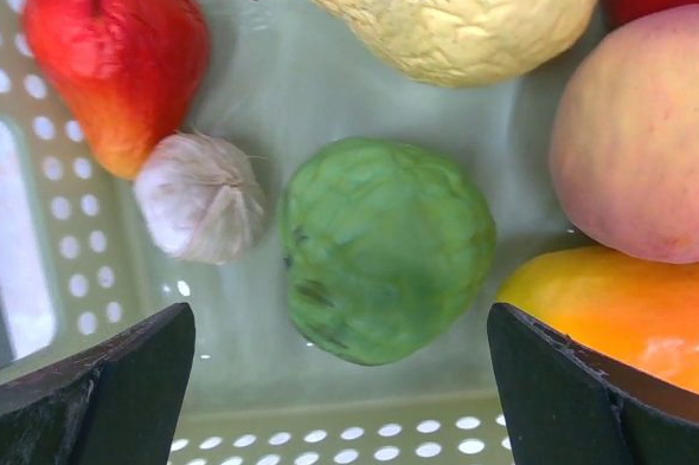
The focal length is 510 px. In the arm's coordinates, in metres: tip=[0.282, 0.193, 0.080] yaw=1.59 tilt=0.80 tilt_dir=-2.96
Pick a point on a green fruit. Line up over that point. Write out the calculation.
Green fruit: pixel (385, 245)
Spot straight below the gripper: (349, 302)
Error right in the image ~ 0.011 m
Error up in the image ~ 0.019 m
Image right, in the arm's axes = (cos(yaw), sin(yaw)) = (cos(1.59), sin(1.59)) = (-0.019, 1.000)
Image up, in the arm's axes = (-sin(yaw), cos(yaw)) = (-1.000, -0.019)
Move = error right * image right + error up * image up = 0.011 * (-0.019, 1.000) + 0.019 * (-1.000, -0.019) = (-0.019, 0.011) m
Goal = tip + move = (0.282, 0.193) + (-0.019, 0.011) = (0.263, 0.204) m
Distance to move = sqrt((-0.019)**2 + 0.011**2) = 0.022 m
Lined up to begin with (within 0.02 m)? 0.022 >= 0.02, so no
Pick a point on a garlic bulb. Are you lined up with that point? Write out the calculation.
Garlic bulb: pixel (203, 198)
Spot straight below the gripper: (349, 302)
Error right in the image ~ -0.053 m
Error up in the image ~ 0.033 m
Image right, in the arm's axes = (cos(yaw), sin(yaw)) = (cos(1.59), sin(1.59)) = (-0.019, 1.000)
Image up, in the arm's axes = (-sin(yaw), cos(yaw)) = (-1.000, -0.019)
Move = error right * image right + error up * image up = -0.053 * (-0.019, 1.000) + 0.033 * (-1.000, -0.019) = (-0.032, -0.054) m
Goal = tip + move = (0.282, 0.193) + (-0.032, -0.054) = (0.250, 0.139) m
Distance to move = sqrt((-0.032)**2 + (-0.054)**2) = 0.063 m
Lined up (within 0.02 m)? 0.063 >= 0.02, so no
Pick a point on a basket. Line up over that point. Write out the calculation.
Basket: pixel (385, 464)
Spot straight below the gripper: (349, 302)
Error right in the image ~ 0.011 m
Error up in the image ~ -0.059 m
Image right, in the arm's axes = (cos(yaw), sin(yaw)) = (cos(1.59), sin(1.59)) = (-0.019, 1.000)
Image up, in the arm's axes = (-sin(yaw), cos(yaw)) = (-1.000, -0.019)
Move = error right * image right + error up * image up = 0.011 * (-0.019, 1.000) + (-0.059) * (-1.000, -0.019) = (0.059, 0.012) m
Goal = tip + move = (0.282, 0.193) + (0.059, 0.012) = (0.341, 0.205) m
Distance to move = sqrt(0.059**2 + 0.012**2) = 0.060 m
Lined up to begin with (within 0.02 m)? 0.060 >= 0.02, so no
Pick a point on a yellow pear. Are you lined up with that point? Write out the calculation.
Yellow pear: pixel (455, 2)
Spot straight below the gripper: (349, 302)
Error right in the image ~ 0.031 m
Error up in the image ~ 0.084 m
Image right, in the arm's axes = (cos(yaw), sin(yaw)) = (cos(1.59), sin(1.59)) = (-0.019, 1.000)
Image up, in the arm's axes = (-sin(yaw), cos(yaw)) = (-1.000, -0.019)
Move = error right * image right + error up * image up = 0.031 * (-0.019, 1.000) + 0.084 * (-1.000, -0.019) = (-0.085, 0.029) m
Goal = tip + move = (0.282, 0.193) + (-0.085, 0.029) = (0.197, 0.222) m
Distance to move = sqrt((-0.085)**2 + 0.029**2) = 0.090 m
Lined up (within 0.02 m)? 0.090 >= 0.02, so no
